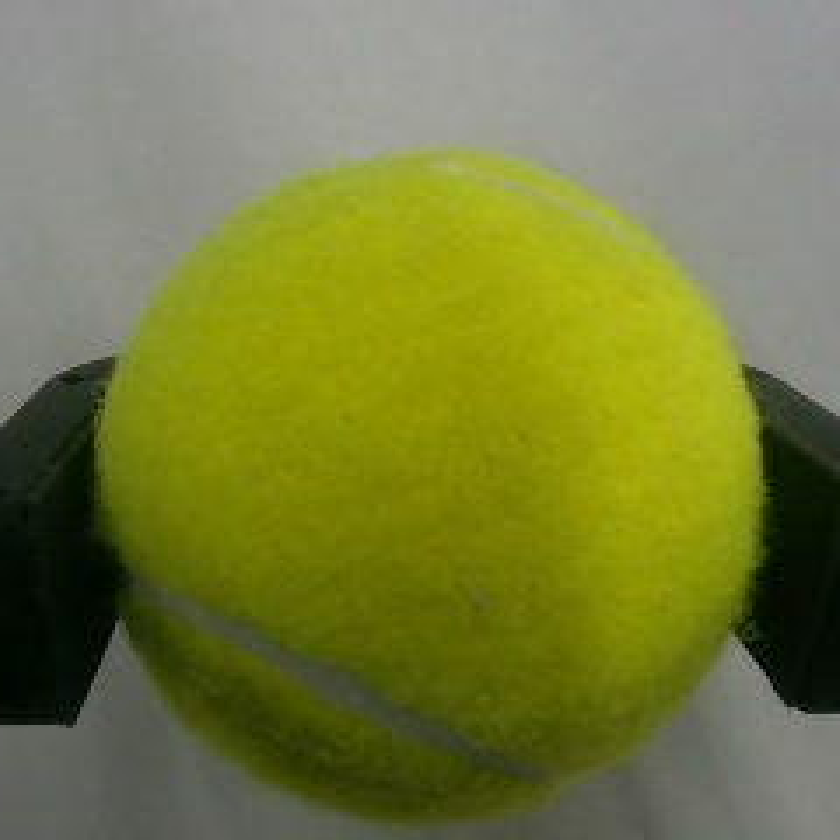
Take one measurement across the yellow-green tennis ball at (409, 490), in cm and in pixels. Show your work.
Real span ≈ 6.4 cm
Edges: (125, 559), (751, 409)
Span in the image = √((751 - 125)² + (559 - 409)²) = 644 px
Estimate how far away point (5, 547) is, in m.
0.071
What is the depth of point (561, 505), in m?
0.065
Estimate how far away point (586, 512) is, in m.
0.065
